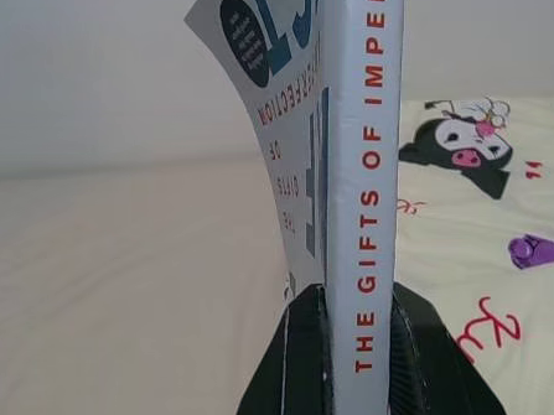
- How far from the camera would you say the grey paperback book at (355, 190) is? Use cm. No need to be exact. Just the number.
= 8
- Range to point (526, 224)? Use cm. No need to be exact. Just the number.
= 61
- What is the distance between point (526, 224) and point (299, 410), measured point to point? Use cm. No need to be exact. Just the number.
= 62
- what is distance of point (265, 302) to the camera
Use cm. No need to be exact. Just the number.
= 61
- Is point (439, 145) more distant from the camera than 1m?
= No.
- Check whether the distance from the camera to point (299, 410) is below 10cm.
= Yes.
